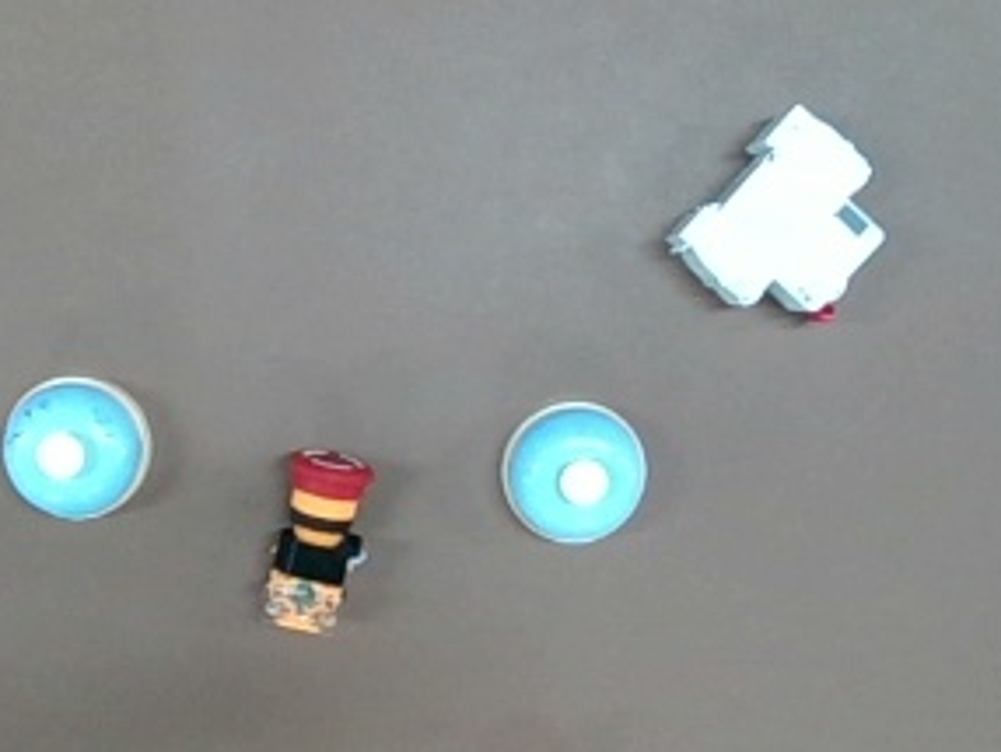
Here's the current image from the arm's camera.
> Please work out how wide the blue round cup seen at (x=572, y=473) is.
6.2cm.
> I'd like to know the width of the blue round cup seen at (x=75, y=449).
6.0cm.
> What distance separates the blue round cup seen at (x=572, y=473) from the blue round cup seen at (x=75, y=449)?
21.1cm.
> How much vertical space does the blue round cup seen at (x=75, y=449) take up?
4.1cm.
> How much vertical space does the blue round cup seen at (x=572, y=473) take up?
3.9cm.
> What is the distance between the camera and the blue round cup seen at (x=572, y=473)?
57.9cm.
